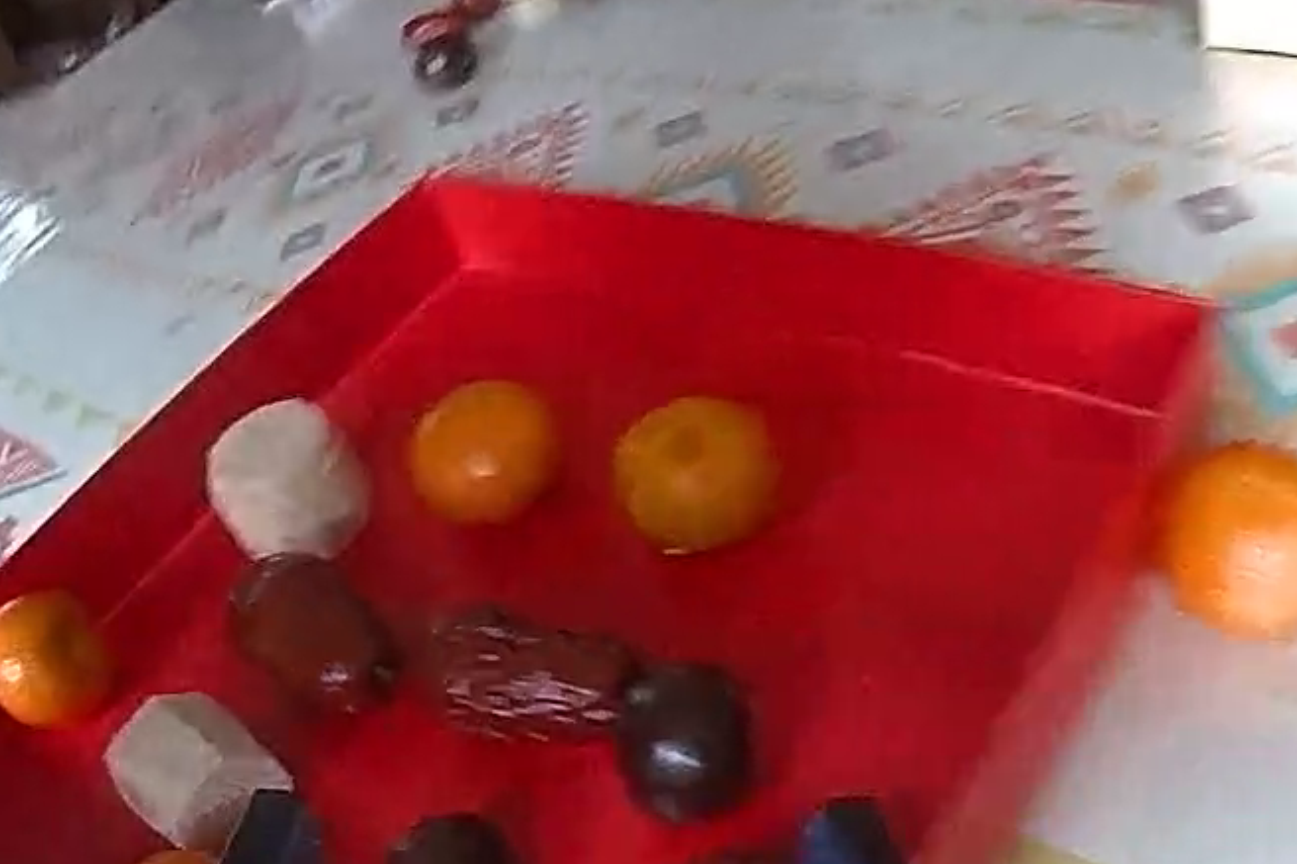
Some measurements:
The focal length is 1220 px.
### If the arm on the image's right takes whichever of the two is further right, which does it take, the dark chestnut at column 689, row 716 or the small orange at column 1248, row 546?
the small orange

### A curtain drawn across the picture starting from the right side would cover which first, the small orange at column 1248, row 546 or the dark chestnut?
the small orange

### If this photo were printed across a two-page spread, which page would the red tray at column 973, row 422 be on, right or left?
right

